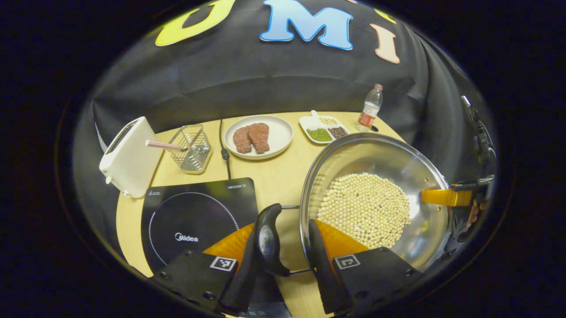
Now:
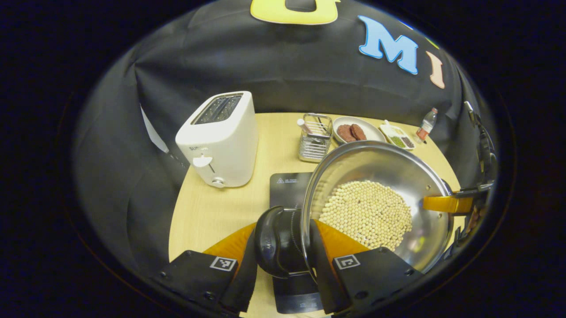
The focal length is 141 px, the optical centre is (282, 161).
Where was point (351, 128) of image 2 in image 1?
[250, 129]
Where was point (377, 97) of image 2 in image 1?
[294, 86]
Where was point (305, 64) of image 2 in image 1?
[197, 73]
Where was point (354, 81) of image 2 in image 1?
[255, 75]
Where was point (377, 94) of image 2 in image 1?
[293, 82]
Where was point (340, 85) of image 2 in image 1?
[239, 83]
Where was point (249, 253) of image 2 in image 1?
on the gripper
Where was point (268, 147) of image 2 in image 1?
[166, 162]
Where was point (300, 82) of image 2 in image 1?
[198, 92]
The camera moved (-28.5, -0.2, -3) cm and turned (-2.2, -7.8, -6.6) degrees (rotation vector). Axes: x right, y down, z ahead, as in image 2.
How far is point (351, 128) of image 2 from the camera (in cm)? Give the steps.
Same point in image 1: (250, 129)
Lens distortion: too large to triangulate
Depth by eye ≈ 46.7 cm
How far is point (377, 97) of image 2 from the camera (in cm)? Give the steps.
Same point in image 1: (294, 86)
Lens distortion: too large to triangulate
Depth by eye ≈ 46.6 cm
